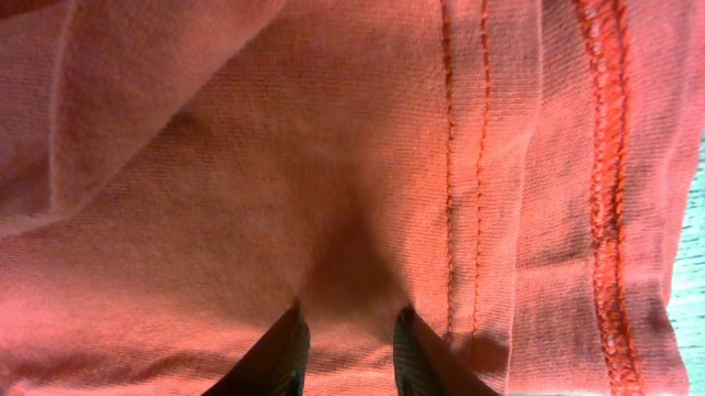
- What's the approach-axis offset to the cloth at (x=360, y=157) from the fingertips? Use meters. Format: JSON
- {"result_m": 0.005}
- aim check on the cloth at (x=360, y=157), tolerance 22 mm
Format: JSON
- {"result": false}
